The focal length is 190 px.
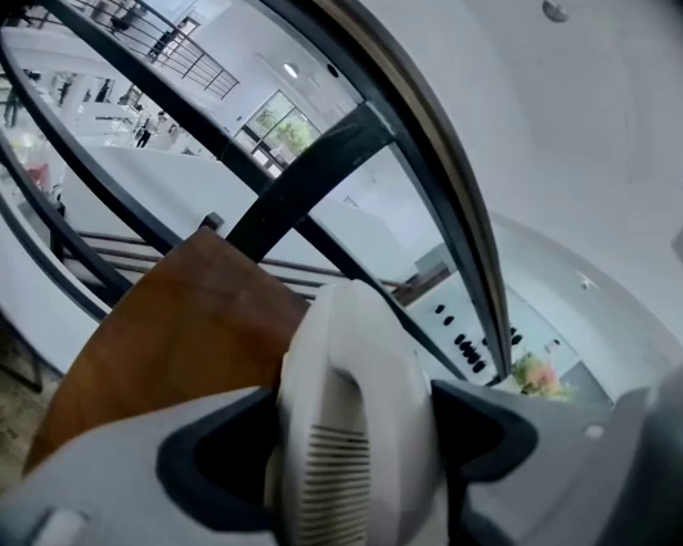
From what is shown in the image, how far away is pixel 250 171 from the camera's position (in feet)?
0.86

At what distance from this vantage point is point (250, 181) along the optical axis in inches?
10.52

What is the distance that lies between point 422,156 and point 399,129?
5.5 centimetres

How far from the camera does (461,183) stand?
29.3 centimetres

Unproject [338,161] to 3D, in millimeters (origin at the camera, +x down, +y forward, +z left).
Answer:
(-160, 259, 4)

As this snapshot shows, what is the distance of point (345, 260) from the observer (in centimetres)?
35.6

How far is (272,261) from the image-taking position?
1970 mm

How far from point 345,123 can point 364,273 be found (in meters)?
0.25

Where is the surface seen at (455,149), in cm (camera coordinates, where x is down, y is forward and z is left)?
(-20.4, 26.1, -18.1)

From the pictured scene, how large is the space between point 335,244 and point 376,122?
204mm

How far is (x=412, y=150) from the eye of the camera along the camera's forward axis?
0.28 meters

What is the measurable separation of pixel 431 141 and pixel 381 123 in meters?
0.08

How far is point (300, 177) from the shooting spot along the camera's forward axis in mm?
265

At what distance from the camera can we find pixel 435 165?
28.0cm

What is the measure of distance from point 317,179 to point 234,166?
125mm

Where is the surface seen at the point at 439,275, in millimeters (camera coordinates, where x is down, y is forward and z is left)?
(20, 2667, -1437)

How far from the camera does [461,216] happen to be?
33.1 cm

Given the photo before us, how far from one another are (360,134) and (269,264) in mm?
1895
